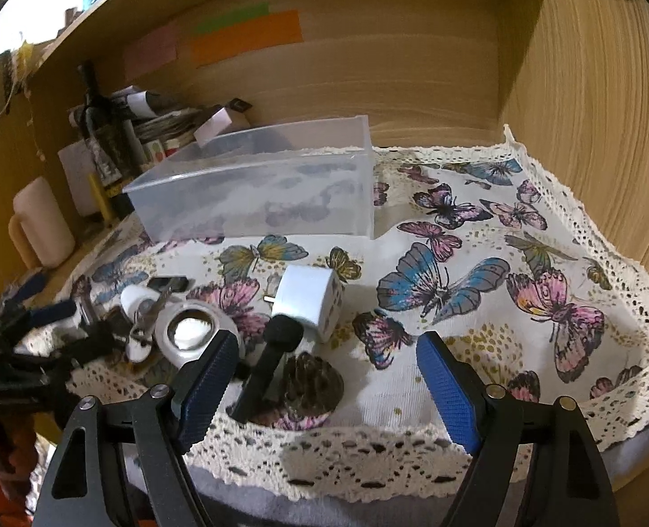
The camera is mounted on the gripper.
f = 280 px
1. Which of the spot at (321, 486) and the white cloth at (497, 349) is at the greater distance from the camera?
The white cloth at (497, 349)
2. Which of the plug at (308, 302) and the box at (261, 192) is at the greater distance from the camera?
The box
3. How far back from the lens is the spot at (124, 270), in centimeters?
24.4 centimeters
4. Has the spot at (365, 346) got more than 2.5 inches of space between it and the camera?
Yes
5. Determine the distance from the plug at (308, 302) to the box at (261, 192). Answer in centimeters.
12.0 centimeters
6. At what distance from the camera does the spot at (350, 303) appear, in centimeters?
17.9 centimeters
